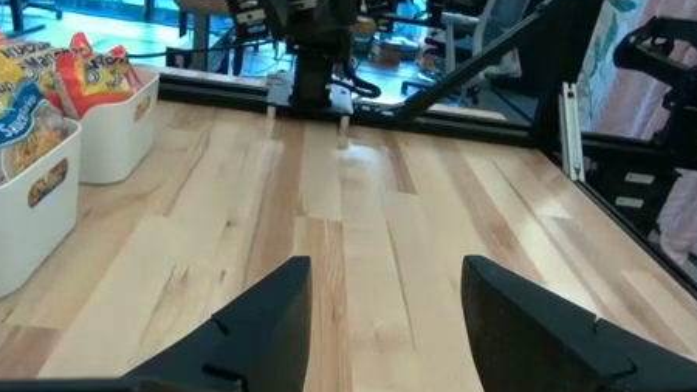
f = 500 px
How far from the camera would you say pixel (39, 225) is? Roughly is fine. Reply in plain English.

Pixel (39, 225) sits 13 in from the camera.

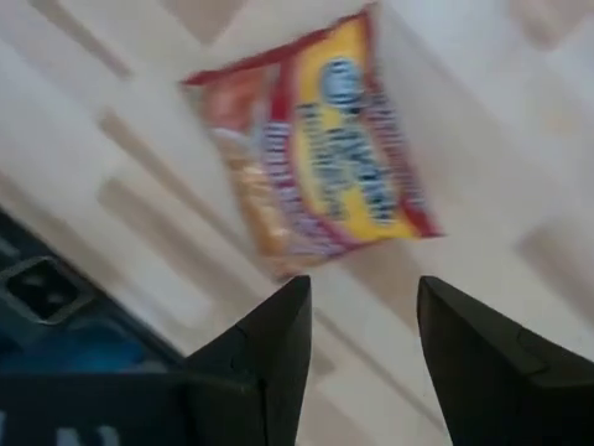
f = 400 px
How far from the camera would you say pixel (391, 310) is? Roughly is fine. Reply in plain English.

Pixel (391, 310) sits 11 in from the camera.

